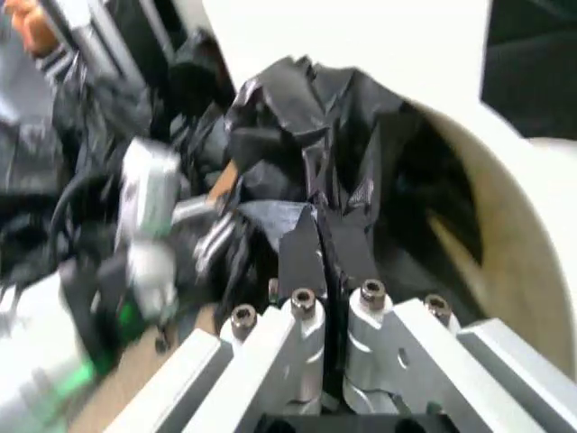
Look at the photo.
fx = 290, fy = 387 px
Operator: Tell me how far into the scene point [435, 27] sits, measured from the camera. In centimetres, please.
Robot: around 42.7 centimetres
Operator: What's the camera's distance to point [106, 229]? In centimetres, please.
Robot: around 73.1 centimetres
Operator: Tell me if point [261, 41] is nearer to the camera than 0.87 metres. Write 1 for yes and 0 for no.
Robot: 1
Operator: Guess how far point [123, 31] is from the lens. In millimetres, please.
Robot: around 965 millimetres
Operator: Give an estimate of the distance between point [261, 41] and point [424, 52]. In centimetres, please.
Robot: around 36.5 centimetres
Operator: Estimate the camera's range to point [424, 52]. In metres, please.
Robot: around 0.459 metres
